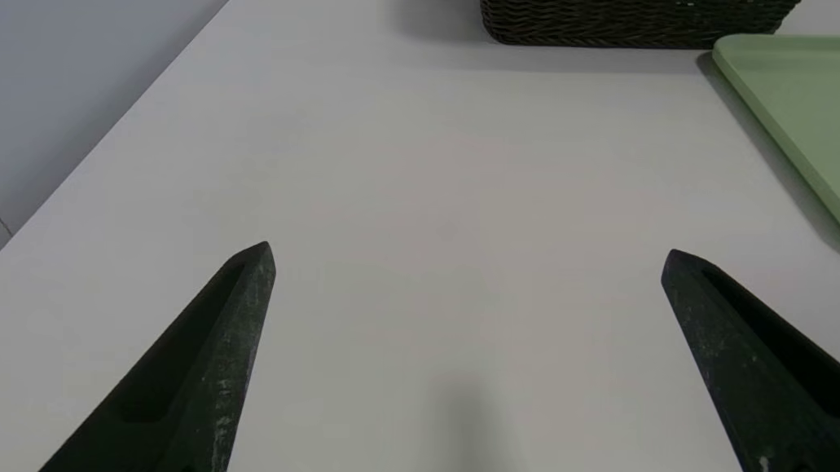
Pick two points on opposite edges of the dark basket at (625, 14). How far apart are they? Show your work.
Real size ≈ 23.4 cm
Opposite edges: (482, 14), (785, 14)
Size in the image = 785 − 482 = 303 px
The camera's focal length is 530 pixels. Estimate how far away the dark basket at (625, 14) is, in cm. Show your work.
Depth = focal length × real size ÷ size in the image = 530 × 23.4 ÷ 303 = 40.9 cm
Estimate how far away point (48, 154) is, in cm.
31.1
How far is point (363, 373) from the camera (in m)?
0.21
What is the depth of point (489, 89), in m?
0.38
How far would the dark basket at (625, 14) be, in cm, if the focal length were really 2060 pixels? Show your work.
Depth = focal length × real size ÷ size in the image = 2060 × 23.4 ÷ 303 = 159.1 cm
